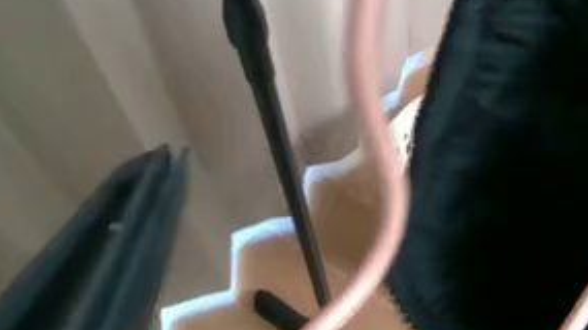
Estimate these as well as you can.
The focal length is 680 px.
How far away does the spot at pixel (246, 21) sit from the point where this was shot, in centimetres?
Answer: ~55 centimetres
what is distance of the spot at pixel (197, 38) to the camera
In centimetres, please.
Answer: ~94 centimetres
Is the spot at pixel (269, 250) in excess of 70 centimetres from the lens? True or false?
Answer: True
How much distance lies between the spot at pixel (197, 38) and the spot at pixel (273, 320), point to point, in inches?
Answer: ~23 inches
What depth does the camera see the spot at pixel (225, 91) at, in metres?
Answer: ~1.03 metres
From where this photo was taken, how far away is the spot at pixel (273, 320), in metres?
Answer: ~1.28 metres
